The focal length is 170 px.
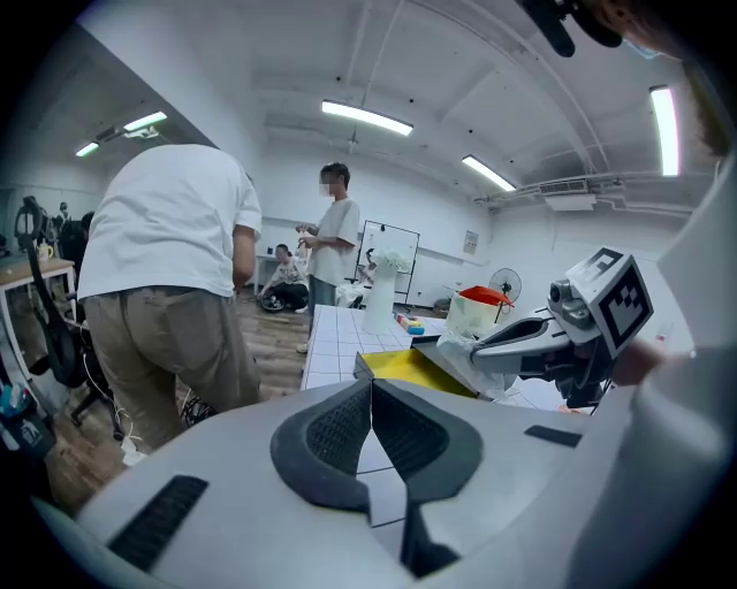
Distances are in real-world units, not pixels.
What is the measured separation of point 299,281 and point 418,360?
246.0 cm

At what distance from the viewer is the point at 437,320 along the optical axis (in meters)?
0.866

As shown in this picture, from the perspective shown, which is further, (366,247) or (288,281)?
(366,247)

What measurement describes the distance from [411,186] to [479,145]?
1.582 m

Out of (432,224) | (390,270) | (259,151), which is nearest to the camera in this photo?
(390,270)

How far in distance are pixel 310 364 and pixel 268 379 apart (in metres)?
1.171

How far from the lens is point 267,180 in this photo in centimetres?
275.0

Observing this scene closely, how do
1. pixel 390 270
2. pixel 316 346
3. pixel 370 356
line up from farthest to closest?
pixel 390 270 > pixel 316 346 > pixel 370 356

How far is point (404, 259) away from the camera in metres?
0.539

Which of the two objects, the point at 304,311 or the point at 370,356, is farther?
the point at 304,311

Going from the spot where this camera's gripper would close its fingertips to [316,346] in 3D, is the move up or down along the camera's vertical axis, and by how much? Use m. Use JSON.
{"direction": "down", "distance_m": 0.088}

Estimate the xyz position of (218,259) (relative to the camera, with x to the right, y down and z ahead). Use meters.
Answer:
(-0.311, -0.070, 0.288)

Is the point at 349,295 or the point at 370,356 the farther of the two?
the point at 349,295

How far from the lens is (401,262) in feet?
1.755

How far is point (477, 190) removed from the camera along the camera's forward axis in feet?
11.318

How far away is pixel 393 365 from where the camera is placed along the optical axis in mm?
408

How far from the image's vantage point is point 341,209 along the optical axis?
1.143 m

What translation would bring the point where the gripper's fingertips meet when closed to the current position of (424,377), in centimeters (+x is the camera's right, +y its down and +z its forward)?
(12.2, 14.9, 27.1)

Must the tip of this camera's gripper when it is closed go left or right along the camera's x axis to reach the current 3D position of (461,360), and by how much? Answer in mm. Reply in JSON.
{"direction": "right", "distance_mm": 101}

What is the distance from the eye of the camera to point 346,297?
2293 millimetres

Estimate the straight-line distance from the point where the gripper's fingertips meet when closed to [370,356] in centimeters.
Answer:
28.0

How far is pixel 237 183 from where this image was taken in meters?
0.336

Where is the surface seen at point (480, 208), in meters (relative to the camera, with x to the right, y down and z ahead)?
(2.898, -2.212, 3.828)

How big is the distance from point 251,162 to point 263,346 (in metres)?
3.101

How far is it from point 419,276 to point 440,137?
281.8 cm

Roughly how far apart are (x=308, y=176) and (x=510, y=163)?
3.997 m

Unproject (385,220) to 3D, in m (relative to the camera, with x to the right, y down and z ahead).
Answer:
(0.318, -1.502, 3.400)
